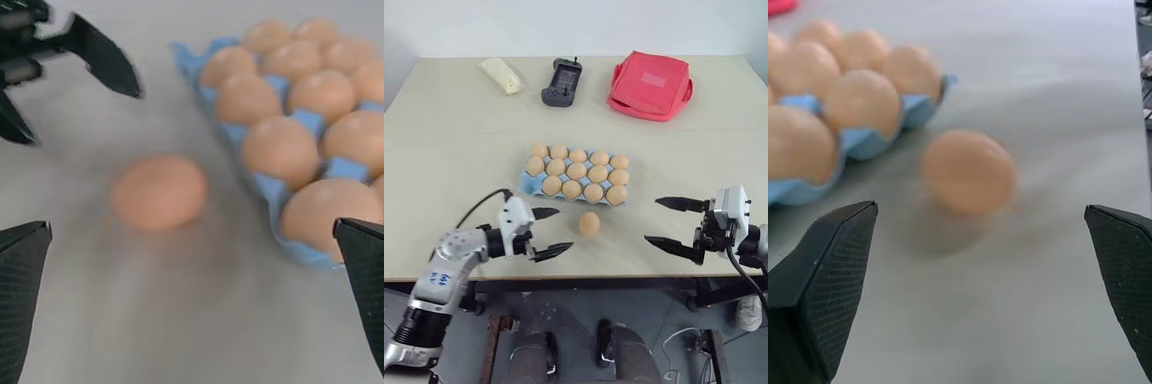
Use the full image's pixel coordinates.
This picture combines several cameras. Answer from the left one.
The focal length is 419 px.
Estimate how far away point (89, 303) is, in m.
0.195
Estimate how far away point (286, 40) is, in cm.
32.0
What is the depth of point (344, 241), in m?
0.101
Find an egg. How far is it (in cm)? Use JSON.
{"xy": [160, 191], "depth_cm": 20.9}
